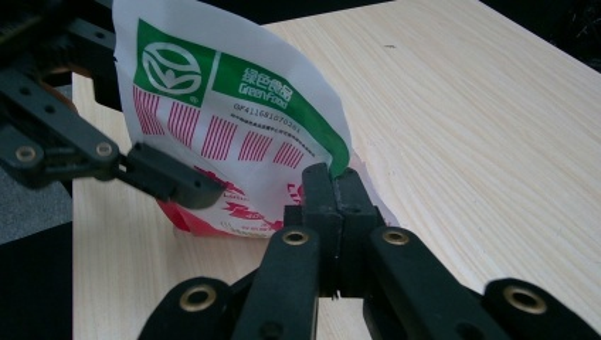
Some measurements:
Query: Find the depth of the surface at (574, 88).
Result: 365 mm
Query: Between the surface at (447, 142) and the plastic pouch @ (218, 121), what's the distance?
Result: 266 mm
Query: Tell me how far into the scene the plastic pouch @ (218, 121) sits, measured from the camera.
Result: 102 mm
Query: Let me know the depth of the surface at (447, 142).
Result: 304 mm
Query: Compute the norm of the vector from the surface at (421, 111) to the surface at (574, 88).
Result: 203 mm
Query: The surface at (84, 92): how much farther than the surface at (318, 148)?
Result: 223 mm
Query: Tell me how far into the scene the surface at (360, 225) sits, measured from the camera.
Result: 80 mm
